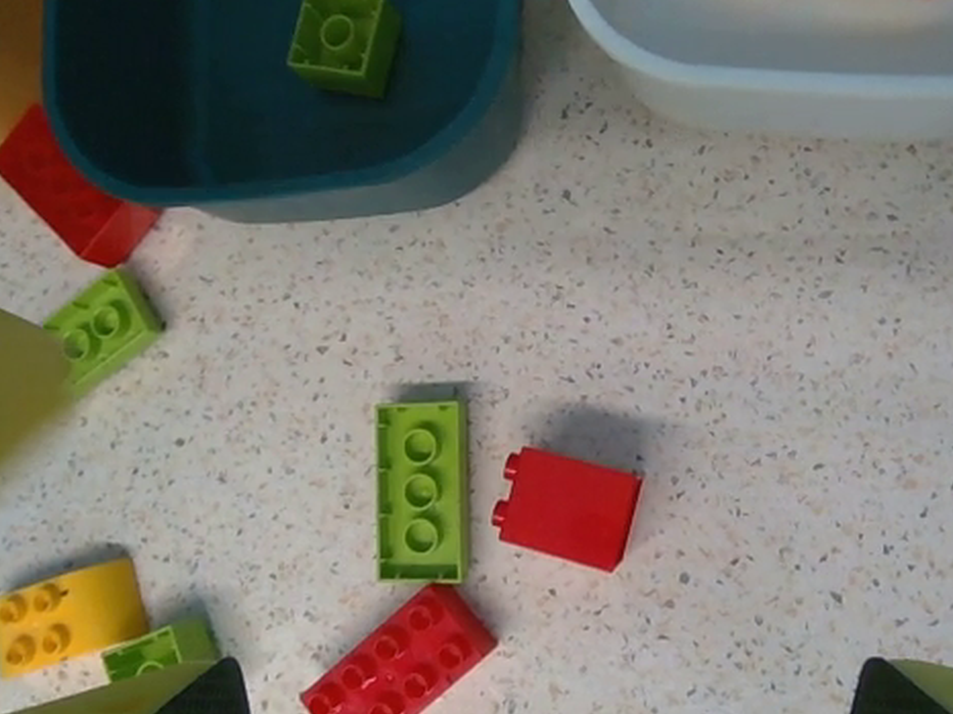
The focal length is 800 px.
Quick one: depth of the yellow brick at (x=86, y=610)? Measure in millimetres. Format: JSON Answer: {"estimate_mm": 303}
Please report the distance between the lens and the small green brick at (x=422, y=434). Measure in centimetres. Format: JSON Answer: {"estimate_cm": 29.0}
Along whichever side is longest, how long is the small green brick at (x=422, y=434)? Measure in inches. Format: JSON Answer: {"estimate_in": 2.5}
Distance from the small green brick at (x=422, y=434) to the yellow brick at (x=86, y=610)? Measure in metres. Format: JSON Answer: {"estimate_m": 0.147}
